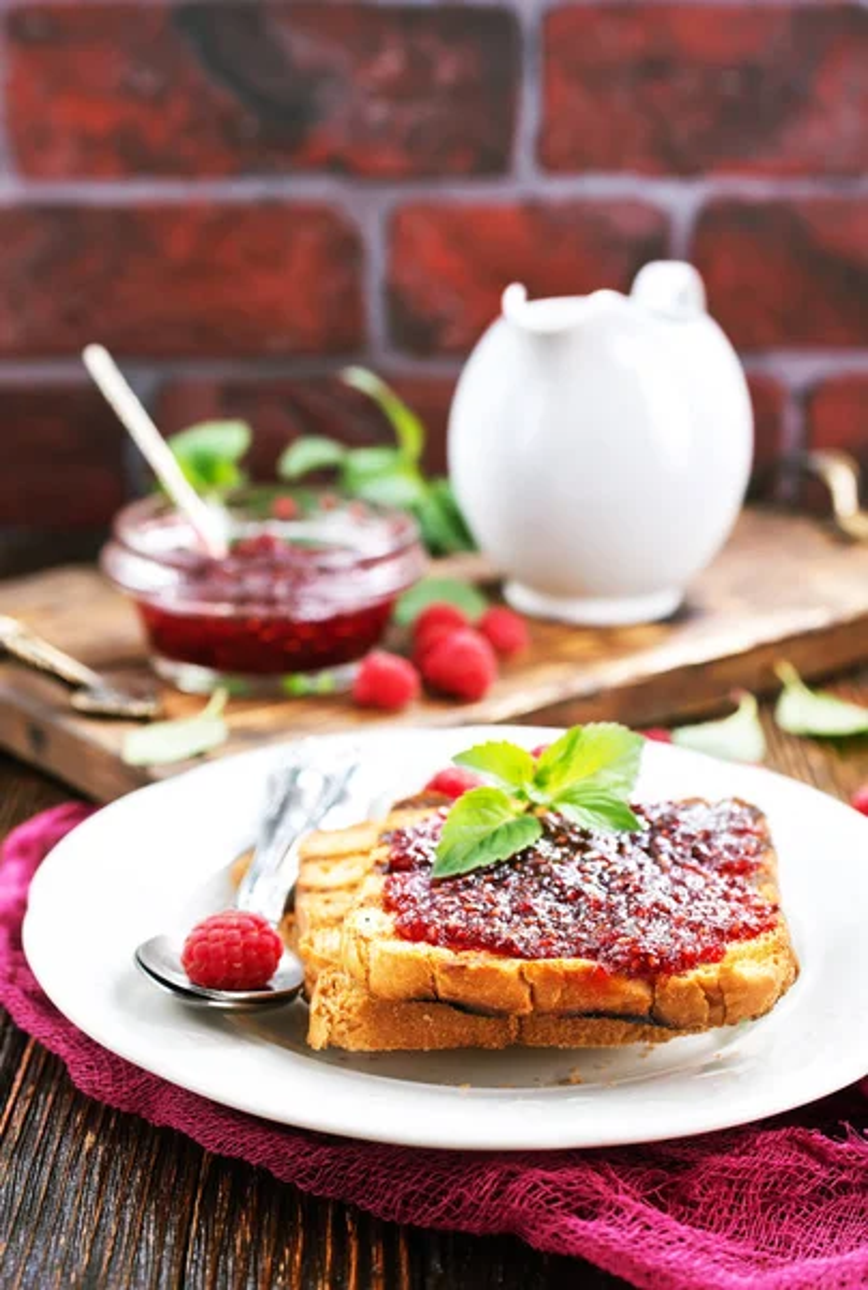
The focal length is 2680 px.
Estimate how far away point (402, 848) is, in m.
0.613
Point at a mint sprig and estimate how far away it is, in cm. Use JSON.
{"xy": [540, 792], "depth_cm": 61.5}
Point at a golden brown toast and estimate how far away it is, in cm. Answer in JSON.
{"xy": [488, 983], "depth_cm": 56.7}
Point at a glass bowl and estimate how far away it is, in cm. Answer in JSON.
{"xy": [265, 588], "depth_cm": 78.8}
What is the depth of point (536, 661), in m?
0.815
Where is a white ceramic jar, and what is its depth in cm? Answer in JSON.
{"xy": [604, 448], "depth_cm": 82.3}
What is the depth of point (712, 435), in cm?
83.1
